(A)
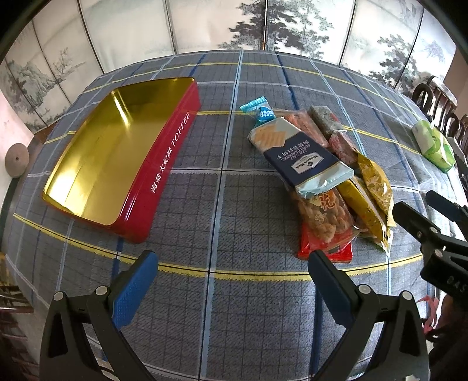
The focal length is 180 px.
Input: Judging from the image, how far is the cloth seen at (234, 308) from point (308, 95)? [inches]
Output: 14 inches
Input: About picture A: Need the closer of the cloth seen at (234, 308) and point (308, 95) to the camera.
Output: The cloth seen at (234, 308)
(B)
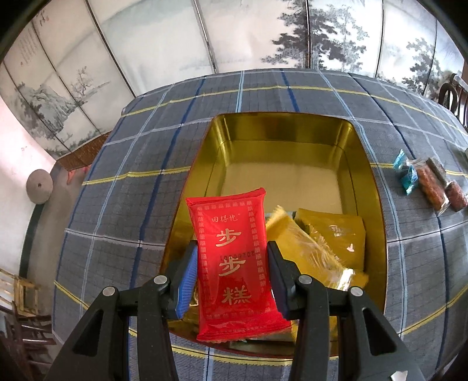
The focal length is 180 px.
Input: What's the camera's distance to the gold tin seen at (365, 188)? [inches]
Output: 6 inches
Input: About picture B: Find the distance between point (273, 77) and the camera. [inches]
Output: 14 inches
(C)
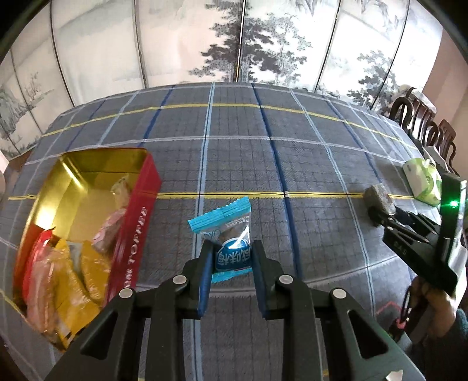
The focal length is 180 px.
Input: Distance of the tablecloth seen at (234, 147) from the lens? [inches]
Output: 10 inches
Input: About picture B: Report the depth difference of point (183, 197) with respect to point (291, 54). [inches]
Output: -19 inches
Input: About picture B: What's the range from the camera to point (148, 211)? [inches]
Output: 9 inches
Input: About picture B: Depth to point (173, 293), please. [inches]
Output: 3 inches
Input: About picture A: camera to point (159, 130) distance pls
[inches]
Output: 9 inches
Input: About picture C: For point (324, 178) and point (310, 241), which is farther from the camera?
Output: Point (324, 178)
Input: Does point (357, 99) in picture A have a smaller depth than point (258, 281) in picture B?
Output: Nope
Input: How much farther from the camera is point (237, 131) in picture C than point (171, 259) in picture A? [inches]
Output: 5 inches
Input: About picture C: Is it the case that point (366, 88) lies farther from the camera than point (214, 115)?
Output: Yep
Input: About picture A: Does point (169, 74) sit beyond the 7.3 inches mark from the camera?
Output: Yep
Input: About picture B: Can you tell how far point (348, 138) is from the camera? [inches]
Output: 7 inches
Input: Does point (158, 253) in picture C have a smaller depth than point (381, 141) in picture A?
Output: Yep
